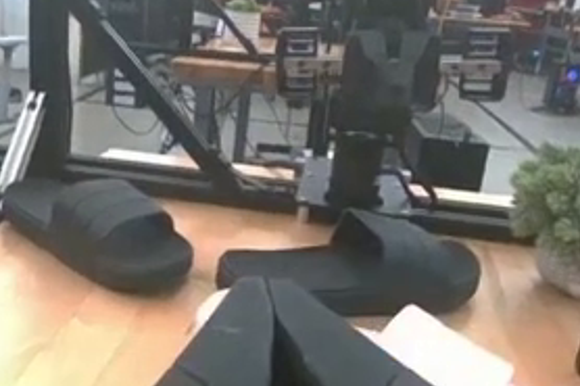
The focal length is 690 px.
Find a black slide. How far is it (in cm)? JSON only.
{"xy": [94, 222], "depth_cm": 57.5}
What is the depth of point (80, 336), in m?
0.495
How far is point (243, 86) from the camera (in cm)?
197.4
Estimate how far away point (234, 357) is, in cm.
7.7
